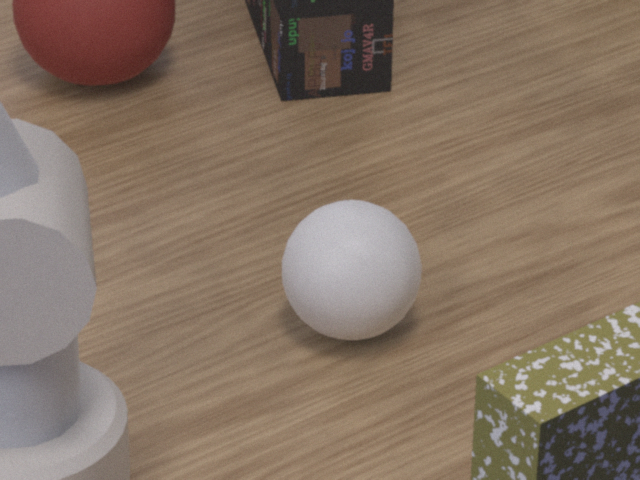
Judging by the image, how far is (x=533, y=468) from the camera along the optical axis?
18.11 inches

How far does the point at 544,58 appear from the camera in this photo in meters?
1.14

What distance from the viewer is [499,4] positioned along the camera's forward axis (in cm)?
118.9

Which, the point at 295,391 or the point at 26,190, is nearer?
the point at 26,190

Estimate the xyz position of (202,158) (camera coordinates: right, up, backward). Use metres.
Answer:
(-0.054, 0.038, -1.057)

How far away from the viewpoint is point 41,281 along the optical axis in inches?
30.40

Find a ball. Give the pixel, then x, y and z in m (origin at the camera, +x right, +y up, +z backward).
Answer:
[351, 270], at (0.012, -0.012, -0.902)

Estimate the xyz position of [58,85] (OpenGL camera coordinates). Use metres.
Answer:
(-0.127, 0.075, -1.114)

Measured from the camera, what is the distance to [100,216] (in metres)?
1.01

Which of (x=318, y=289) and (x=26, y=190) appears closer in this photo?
(x=26, y=190)

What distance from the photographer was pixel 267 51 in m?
1.13

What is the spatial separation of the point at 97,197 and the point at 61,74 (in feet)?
0.30

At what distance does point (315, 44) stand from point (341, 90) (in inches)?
1.16

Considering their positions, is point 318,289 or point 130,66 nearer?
point 318,289

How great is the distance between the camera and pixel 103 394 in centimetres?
84.8

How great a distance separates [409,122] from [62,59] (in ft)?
0.55

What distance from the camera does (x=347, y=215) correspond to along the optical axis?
91.2 centimetres

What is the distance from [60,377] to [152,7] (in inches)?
12.16
